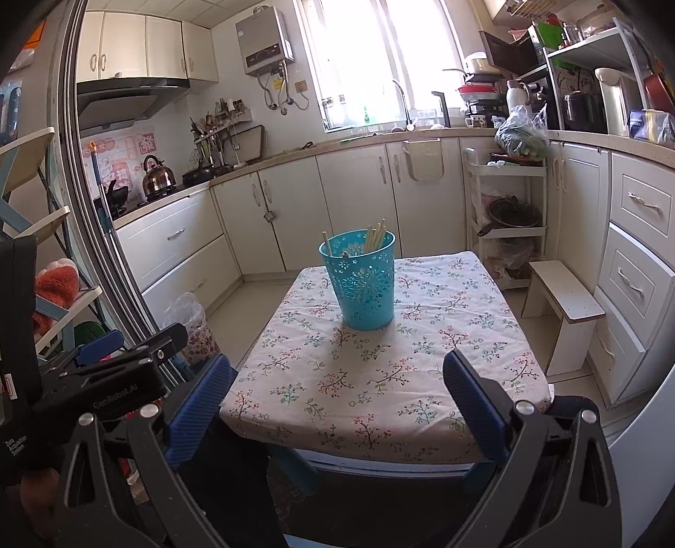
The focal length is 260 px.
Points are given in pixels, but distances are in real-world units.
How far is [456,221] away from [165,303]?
157.2 centimetres

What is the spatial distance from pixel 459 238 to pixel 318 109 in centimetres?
130.2

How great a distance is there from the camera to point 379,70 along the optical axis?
141.5cm

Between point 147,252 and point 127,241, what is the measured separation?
0.448ft

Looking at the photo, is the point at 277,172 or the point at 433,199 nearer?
the point at 433,199

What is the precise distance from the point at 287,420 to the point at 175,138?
2307 mm

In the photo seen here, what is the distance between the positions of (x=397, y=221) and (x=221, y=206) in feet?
3.601

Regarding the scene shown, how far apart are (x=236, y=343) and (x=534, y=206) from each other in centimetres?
165.4

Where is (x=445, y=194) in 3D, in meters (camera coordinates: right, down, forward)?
(0.544, -0.405, 1.196)

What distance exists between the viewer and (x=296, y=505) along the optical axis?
49.2 centimetres

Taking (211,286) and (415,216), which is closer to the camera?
(415,216)

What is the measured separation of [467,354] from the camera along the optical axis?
360 mm

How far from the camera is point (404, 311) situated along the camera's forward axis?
0.507 m

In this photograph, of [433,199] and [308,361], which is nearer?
[308,361]

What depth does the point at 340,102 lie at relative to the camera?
1590 millimetres

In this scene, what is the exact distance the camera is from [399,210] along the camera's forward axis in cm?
130.5

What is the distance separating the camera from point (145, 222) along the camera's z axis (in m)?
1.028

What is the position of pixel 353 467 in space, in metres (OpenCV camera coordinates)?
(0.044, 0.535, 0.578)

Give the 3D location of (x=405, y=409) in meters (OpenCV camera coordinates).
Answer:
(0.090, 0.178, 0.304)

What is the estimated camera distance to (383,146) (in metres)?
1.166

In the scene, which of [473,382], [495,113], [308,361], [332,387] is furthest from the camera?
[495,113]

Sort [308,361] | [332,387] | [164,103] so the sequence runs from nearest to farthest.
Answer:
[332,387]
[308,361]
[164,103]

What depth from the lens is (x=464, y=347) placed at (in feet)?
1.233
